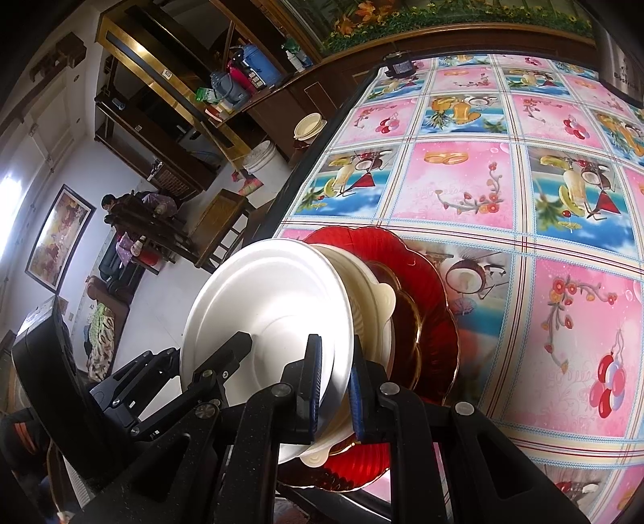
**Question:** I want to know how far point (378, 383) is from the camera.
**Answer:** That's 9 centimeters.

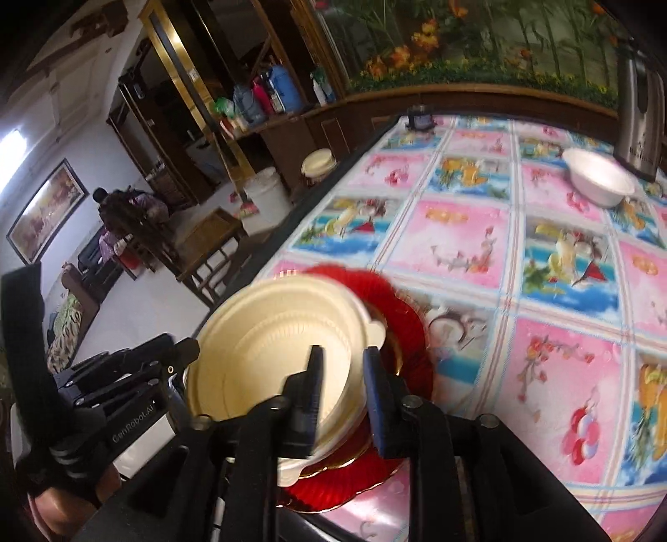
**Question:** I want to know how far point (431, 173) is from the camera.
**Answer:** That's 36 centimeters.

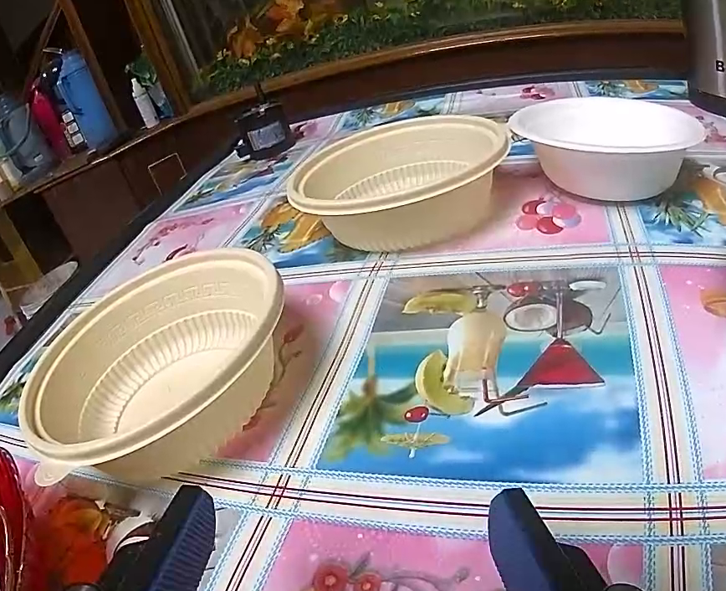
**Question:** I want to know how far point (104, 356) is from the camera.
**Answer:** That's 27 centimeters.

